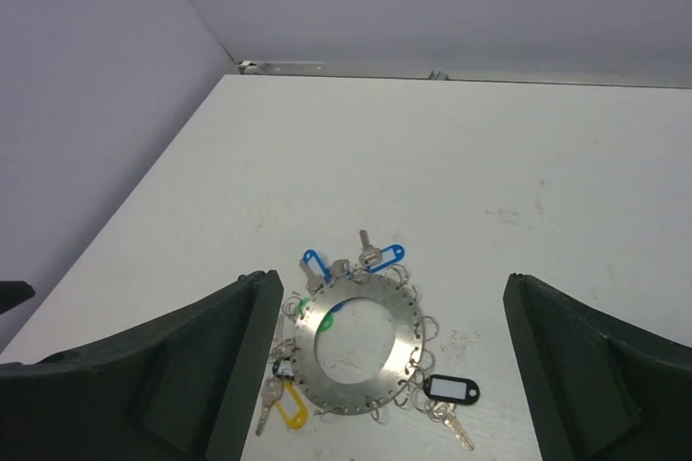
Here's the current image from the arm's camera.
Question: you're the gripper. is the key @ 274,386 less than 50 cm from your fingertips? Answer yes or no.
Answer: Yes.

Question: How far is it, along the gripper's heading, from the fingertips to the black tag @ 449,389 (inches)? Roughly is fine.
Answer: 2

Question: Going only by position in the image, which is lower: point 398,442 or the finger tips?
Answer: Point 398,442.

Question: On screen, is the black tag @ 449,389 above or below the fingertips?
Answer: Below.

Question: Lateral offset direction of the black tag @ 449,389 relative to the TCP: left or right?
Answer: right

